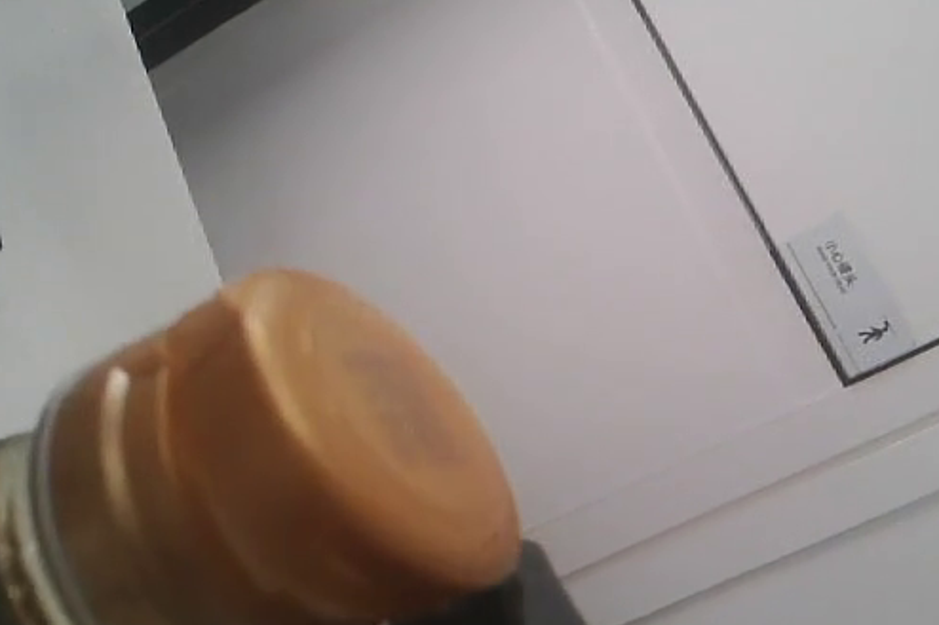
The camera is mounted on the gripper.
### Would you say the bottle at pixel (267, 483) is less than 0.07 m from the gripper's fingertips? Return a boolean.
true

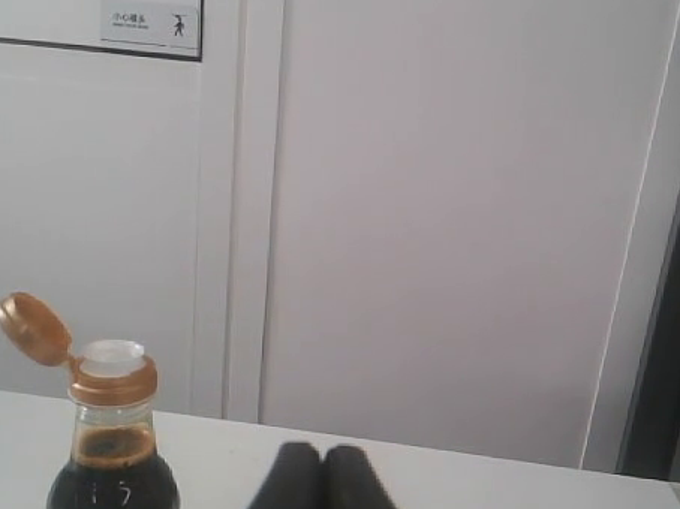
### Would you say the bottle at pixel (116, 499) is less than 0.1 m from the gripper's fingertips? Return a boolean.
false

